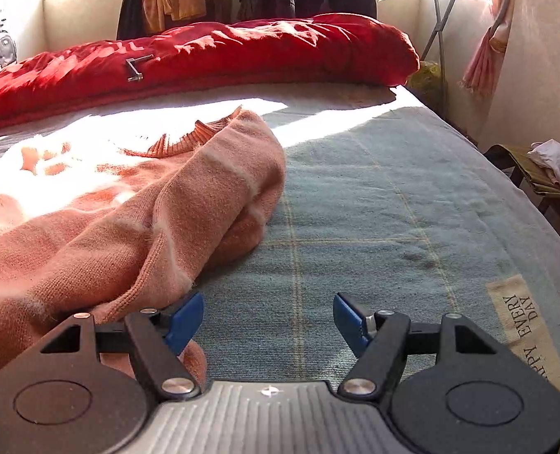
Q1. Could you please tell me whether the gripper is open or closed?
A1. It is open.

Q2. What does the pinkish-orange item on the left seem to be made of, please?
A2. It seems to be made of a soft, fuzzy fabric, possibly fleece.

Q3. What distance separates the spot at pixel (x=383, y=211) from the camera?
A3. ~35.5 cm

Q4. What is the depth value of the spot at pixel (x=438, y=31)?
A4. ~171.5 cm

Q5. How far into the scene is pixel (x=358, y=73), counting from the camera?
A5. ~72.9 cm

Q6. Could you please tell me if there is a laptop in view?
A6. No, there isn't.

